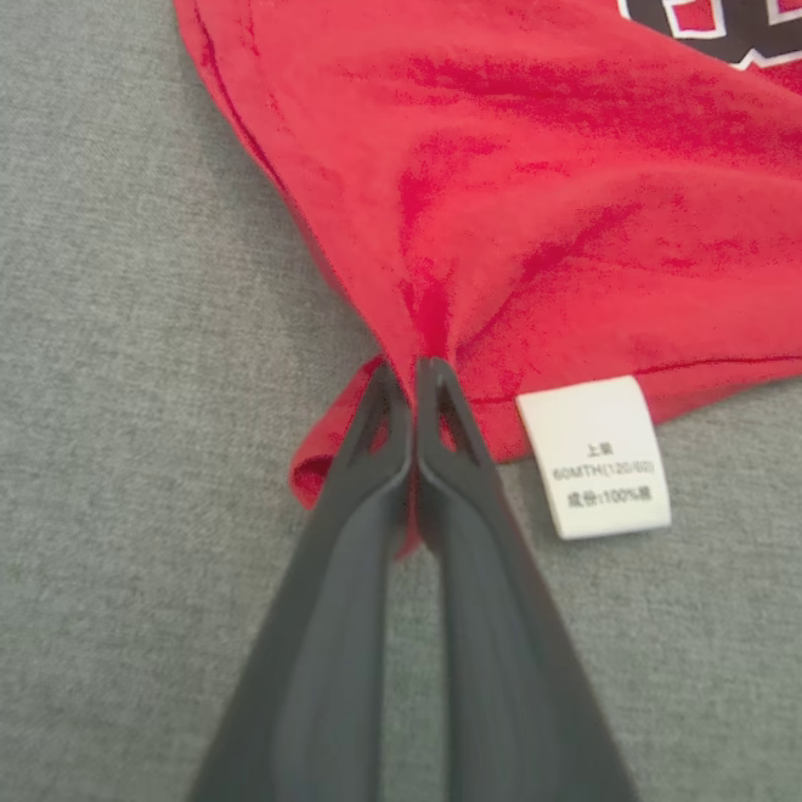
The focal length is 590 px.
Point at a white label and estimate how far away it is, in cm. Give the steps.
Location: (594, 457)
Endpoints: (578, 385), (615, 535)
Apparent span = √((615 − 578)² + (535 − 385)²) = 154 px
True span ≈ 3.0 cm
Distance = focal length × true span ÷ apparent span = 590 × 3.0 ÷ 154 = 11.5 cm
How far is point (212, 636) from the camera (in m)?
0.099
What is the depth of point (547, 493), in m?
0.119
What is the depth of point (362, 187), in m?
0.147
